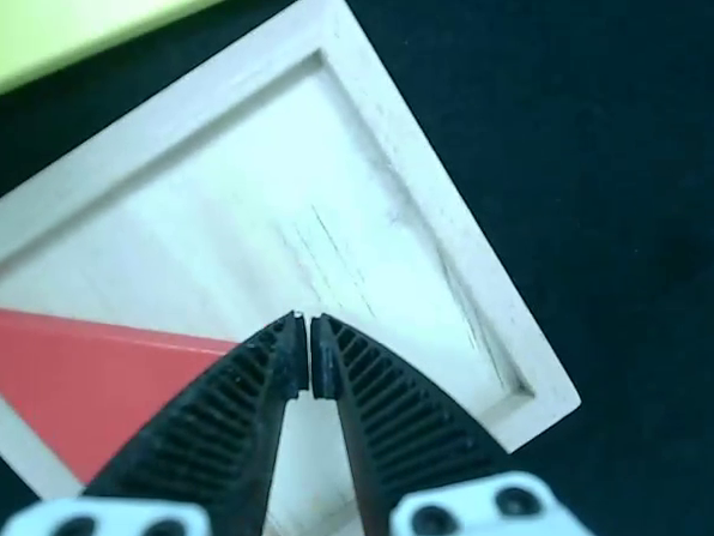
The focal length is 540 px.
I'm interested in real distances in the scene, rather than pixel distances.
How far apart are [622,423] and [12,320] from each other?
0.536ft

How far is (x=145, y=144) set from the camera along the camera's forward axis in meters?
0.12

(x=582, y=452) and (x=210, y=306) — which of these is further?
(x=582, y=452)

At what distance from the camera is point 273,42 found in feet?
0.40

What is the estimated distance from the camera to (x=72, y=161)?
120mm

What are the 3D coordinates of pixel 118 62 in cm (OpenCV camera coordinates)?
(-5.3, -4.6, 12.1)

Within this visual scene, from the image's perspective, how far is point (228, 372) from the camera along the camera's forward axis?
10.8 centimetres

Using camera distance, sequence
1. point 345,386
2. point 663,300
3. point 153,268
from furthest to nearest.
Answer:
point 663,300, point 153,268, point 345,386

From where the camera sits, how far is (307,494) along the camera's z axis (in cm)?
14.7

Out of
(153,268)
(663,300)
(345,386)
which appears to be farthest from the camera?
(663,300)

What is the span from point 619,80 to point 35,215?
14.6 cm

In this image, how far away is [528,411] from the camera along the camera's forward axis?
0.15 meters

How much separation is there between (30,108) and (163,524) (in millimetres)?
95

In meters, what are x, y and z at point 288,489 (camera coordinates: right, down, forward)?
(-0.018, 0.059, 0.146)

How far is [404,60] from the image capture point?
132mm

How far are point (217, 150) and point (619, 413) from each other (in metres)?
0.13

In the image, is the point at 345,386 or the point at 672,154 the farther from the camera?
the point at 672,154

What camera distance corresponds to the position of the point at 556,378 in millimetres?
152

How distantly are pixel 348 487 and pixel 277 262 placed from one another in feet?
0.21

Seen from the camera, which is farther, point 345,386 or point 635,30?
point 635,30

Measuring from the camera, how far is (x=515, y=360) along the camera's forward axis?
149mm

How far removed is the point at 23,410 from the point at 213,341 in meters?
0.05

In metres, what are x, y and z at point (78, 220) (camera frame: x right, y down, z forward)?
(-0.063, -0.011, 0.123)
